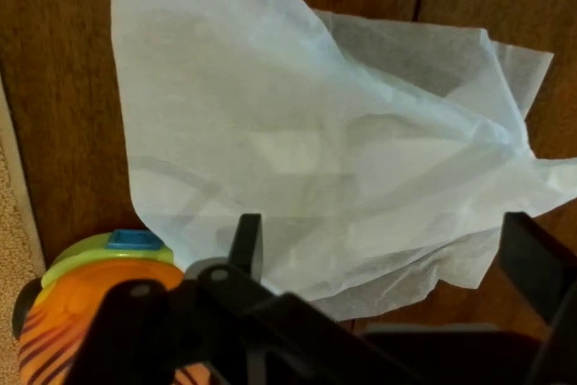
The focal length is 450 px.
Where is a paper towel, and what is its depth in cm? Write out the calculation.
Location: (297, 130)
Endpoints: (117, 75), (540, 214)
Span in pixels = √((540 − 117)² + (214 − 75)²) = 445 px
Actual span ≈ 19.0 cm
Depth = focal length × actual span ÷ span in pixels = 450 × 19.0 ÷ 445 = 19.2 cm
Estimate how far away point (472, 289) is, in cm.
25.0
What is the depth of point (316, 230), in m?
0.214
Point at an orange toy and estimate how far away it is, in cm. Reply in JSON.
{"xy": [81, 294], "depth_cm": 17.5}
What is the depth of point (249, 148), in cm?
20.0
